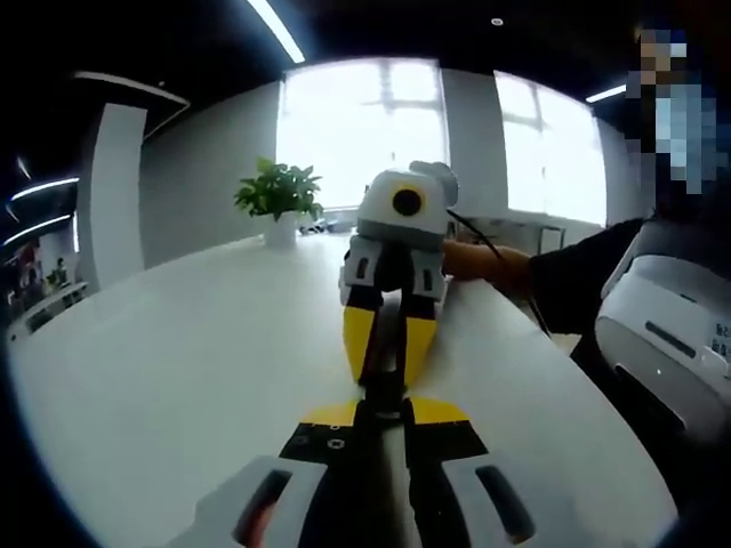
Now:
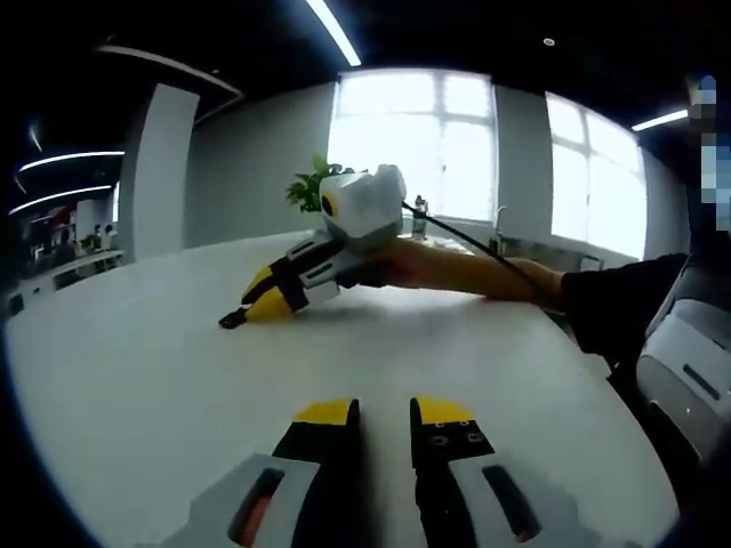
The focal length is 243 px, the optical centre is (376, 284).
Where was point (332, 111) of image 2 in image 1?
[279, 110]
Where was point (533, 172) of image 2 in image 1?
[485, 151]
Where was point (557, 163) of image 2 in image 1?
[510, 140]
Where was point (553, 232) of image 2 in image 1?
[510, 206]
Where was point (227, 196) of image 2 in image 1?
[181, 210]
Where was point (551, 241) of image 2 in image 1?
[508, 215]
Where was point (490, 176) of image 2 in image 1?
[441, 158]
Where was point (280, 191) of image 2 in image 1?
[230, 198]
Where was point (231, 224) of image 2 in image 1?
[188, 238]
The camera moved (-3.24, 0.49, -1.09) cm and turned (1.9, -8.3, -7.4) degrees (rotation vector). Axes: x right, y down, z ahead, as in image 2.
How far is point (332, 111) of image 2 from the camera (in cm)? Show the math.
Same point in image 1: (279, 110)
Lens distortion: too large to triangulate
Estimated depth ~ 233.2 cm
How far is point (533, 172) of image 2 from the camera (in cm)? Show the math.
Same point in image 1: (485, 151)
Lens distortion: too large to triangulate
Estimated depth ~ 200.2 cm
